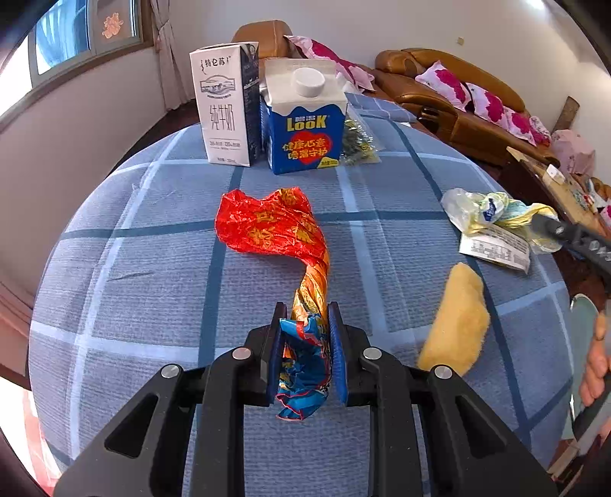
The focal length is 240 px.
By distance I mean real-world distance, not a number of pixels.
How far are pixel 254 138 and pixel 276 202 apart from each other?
0.12m

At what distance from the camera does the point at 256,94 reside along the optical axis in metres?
0.18

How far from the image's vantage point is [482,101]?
1370 millimetres

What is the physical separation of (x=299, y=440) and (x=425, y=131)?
1.15m

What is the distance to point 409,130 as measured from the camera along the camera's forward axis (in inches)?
11.75

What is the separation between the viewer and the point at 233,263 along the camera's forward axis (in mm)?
160

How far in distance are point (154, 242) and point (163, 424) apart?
163 millimetres

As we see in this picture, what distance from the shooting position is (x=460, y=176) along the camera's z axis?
240 millimetres

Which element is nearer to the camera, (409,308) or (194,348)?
(194,348)

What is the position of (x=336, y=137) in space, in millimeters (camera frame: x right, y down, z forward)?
(30, -112, 213)

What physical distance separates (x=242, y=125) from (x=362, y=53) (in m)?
2.38

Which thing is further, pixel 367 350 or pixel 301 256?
pixel 301 256

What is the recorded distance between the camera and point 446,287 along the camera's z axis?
148mm

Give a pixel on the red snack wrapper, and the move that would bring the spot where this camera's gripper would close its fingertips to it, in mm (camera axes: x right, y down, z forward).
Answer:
[273,226], offset (-18, -49, 2)

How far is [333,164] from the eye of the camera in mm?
235

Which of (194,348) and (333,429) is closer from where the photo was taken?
(333,429)

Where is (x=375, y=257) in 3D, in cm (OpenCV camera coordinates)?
(5.1, 0.5, 16.9)

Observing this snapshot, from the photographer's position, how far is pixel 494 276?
15.9cm
